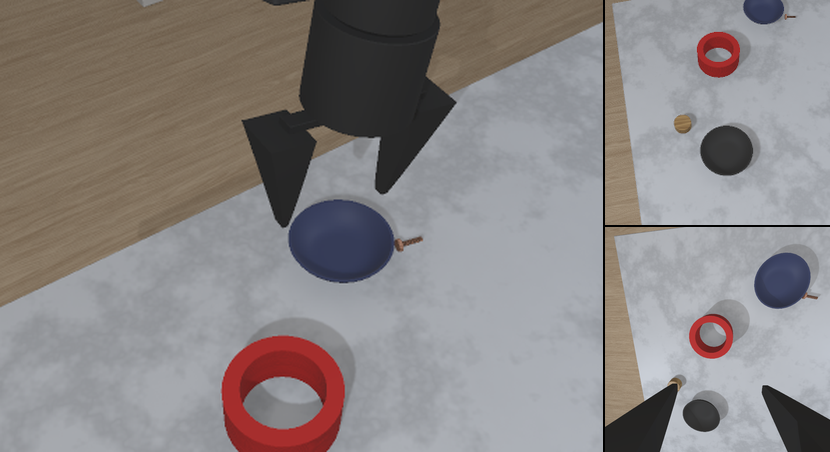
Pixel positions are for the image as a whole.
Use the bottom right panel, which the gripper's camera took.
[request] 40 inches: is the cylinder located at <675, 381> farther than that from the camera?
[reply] No
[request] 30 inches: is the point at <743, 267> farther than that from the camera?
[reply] No
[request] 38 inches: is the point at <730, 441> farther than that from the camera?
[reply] No
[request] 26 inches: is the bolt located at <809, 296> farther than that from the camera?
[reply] No
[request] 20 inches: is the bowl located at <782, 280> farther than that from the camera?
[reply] No
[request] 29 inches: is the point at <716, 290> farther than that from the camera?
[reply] No
